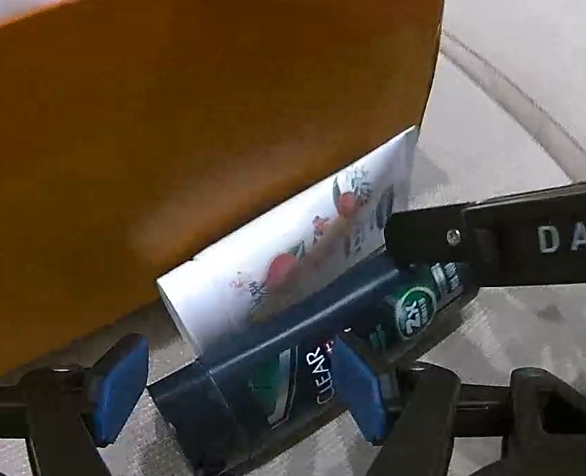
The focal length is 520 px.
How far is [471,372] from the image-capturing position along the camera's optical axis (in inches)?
7.84

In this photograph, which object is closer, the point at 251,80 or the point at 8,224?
the point at 8,224

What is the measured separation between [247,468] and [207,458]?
3.1 centimetres

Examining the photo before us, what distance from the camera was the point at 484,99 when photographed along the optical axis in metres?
0.30

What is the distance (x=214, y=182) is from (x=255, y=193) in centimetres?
2.0

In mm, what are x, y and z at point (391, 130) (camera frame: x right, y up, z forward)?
(40, 43, 208)

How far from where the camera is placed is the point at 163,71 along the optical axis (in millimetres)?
125

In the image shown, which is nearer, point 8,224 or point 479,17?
point 8,224

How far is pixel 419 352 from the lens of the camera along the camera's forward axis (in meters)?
0.20

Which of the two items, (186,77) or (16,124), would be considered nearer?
(16,124)

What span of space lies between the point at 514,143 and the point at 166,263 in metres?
0.21

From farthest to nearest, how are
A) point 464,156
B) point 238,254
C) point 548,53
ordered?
point 548,53 > point 464,156 > point 238,254

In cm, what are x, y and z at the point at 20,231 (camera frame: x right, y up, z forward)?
(-7.4, 0.1, 12.9)

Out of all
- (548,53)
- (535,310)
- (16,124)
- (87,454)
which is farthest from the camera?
(548,53)

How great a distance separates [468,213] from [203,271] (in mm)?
80

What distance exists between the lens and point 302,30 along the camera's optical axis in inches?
5.69

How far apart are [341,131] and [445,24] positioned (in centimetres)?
22.4

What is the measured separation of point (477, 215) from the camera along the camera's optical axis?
0.14 m

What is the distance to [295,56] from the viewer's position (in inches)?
5.91

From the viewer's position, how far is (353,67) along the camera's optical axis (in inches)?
6.67

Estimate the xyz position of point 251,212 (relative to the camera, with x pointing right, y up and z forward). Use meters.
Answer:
(-0.015, 0.009, 0.186)

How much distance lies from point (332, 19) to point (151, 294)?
4.46 inches

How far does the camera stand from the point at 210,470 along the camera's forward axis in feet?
0.48
